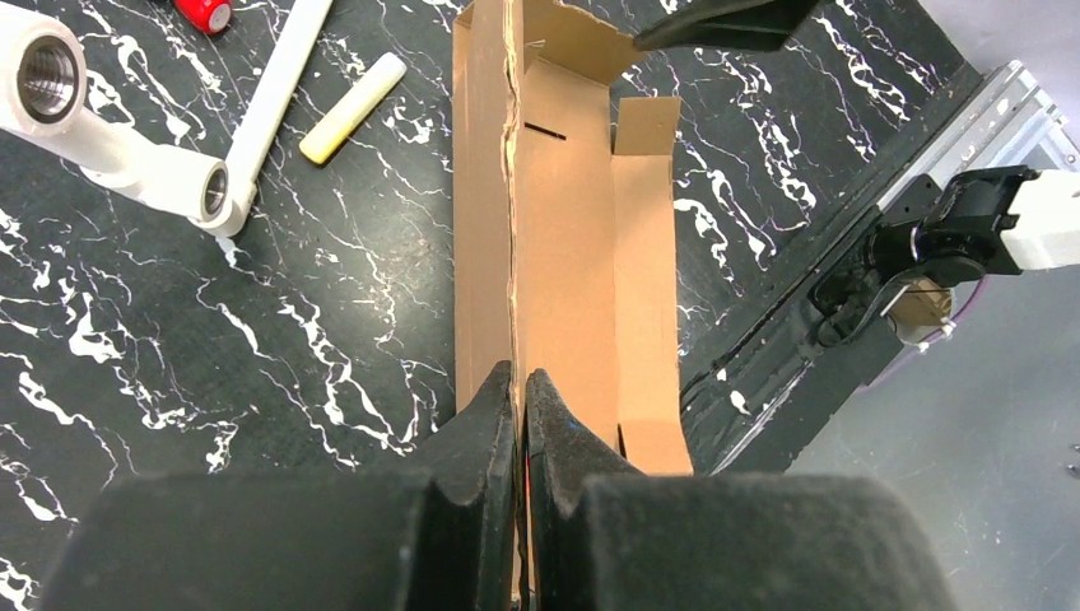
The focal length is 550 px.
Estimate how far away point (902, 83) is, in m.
0.601
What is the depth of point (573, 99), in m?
0.493
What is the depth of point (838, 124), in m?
0.581
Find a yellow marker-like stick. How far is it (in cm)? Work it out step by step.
Location: (354, 107)
Edge pixels: (307, 156), (399, 59)
Size in the image = sqrt((399 - 307)^2 + (156 - 59)^2) = 134 px
True size: about 11.9 cm
Depth = focal length * true size / size in the image = 550 * 11.9 / 134 = 48.8 cm
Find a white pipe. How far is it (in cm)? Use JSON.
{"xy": [252, 139], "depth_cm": 44.2}
